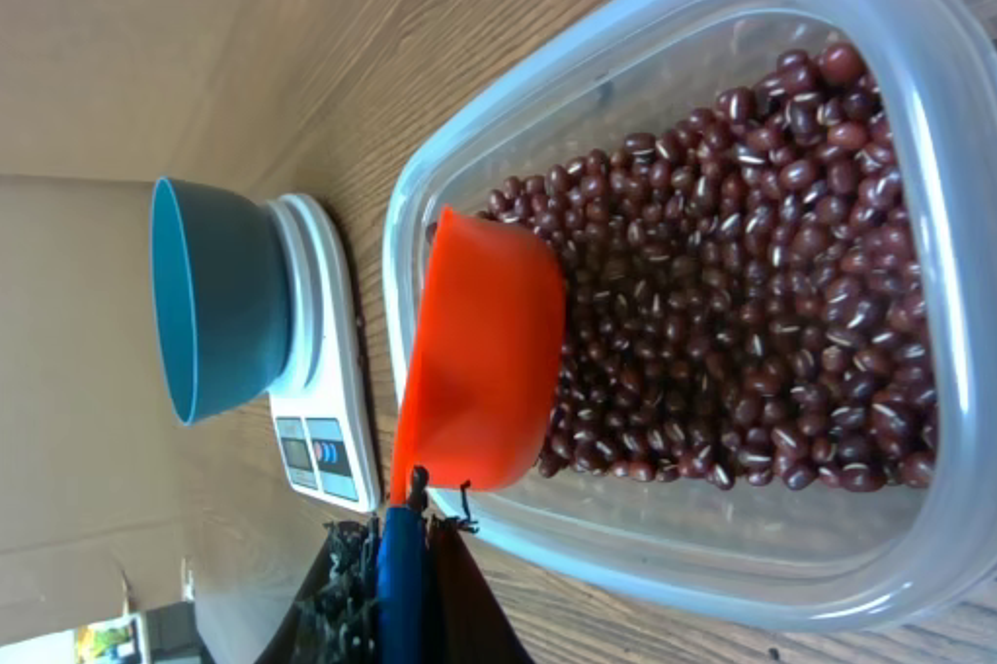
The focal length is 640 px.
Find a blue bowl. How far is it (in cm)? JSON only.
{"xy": [219, 266], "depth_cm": 36.7}
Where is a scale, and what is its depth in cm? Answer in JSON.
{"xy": [324, 434], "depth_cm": 42.9}
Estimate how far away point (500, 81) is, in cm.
15.3
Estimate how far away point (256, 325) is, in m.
0.38
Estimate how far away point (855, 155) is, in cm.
12.7
